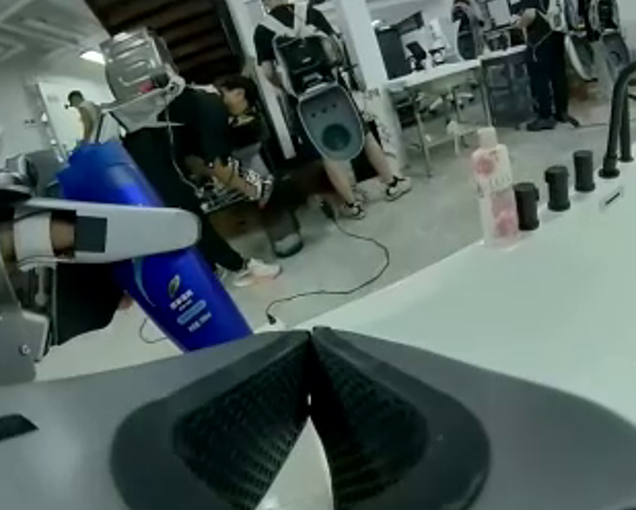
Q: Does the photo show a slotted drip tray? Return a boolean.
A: false
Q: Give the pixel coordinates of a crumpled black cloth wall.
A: I don't see any crumpled black cloth wall in this image.
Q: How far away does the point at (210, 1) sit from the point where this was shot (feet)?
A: I'd estimate 8 ft.
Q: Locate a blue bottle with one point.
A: (161, 260)
